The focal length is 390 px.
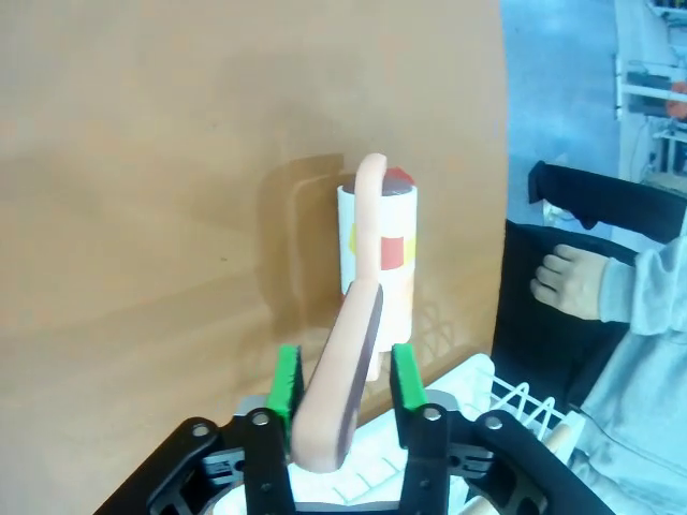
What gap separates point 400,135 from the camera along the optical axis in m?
0.251

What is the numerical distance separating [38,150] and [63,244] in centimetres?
4.9

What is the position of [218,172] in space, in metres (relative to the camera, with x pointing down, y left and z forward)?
(-0.048, 0.065, 0.194)

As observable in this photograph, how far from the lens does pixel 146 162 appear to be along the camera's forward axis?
0.172 m

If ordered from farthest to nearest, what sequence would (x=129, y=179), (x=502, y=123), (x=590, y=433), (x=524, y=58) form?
(x=524, y=58), (x=590, y=433), (x=502, y=123), (x=129, y=179)

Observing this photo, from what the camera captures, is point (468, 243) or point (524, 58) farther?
point (524, 58)

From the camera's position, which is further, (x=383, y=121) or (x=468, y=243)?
(x=468, y=243)

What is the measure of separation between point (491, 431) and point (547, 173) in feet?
5.879

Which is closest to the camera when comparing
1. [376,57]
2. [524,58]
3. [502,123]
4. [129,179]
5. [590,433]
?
[129,179]

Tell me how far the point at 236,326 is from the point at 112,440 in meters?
0.118

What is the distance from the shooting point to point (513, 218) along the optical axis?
1.640 meters

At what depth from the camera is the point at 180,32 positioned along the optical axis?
158mm

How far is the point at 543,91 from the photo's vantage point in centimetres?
150.9

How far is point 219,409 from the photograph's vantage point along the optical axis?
0.242 metres

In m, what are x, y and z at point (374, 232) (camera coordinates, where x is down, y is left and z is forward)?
(-0.016, -0.016, 0.197)

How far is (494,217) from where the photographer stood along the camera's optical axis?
33.7cm

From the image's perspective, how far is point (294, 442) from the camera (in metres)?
0.110

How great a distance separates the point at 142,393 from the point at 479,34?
354 millimetres

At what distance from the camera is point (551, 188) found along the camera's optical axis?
5.115 feet

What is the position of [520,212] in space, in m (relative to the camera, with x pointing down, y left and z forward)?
(-0.233, -0.818, 1.657)

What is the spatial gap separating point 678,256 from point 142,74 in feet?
1.896

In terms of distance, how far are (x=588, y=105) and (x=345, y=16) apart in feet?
7.383

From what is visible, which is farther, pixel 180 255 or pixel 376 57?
pixel 376 57
